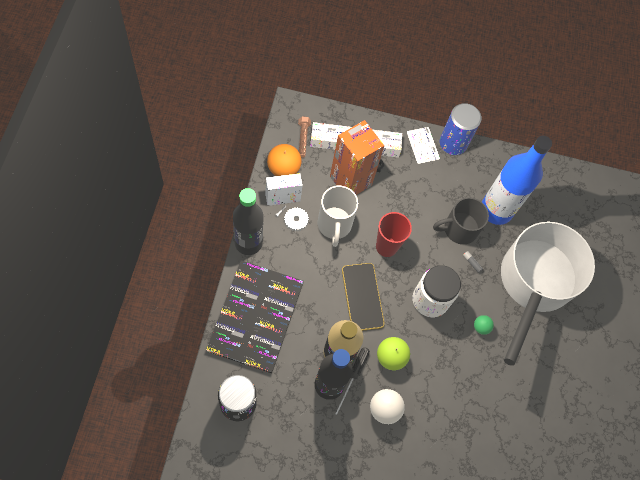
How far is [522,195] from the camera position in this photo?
1558mm

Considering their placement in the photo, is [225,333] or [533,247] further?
[533,247]

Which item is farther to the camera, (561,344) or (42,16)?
(42,16)

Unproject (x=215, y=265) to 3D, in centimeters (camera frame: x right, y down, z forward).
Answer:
(-32.4, 7.9, 237.8)

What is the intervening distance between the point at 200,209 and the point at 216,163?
172 millimetres

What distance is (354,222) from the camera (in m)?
1.671

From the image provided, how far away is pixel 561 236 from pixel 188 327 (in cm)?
115.4

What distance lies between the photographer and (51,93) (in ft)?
4.640

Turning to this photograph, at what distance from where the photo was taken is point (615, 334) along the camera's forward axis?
1622 mm

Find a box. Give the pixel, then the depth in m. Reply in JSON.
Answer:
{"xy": [356, 158], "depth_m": 1.522}

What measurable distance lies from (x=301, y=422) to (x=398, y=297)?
12.99 inches

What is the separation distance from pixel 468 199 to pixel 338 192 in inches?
10.96

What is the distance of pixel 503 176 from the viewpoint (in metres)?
1.552

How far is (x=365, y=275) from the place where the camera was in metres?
1.618

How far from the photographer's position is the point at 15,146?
1.318m

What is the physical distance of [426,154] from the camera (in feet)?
5.736

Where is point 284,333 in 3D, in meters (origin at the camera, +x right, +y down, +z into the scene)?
(-0.072, 0.189, 1.551)

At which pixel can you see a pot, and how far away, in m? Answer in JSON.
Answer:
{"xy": [546, 271], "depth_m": 1.659}

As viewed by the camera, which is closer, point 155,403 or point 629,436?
point 629,436
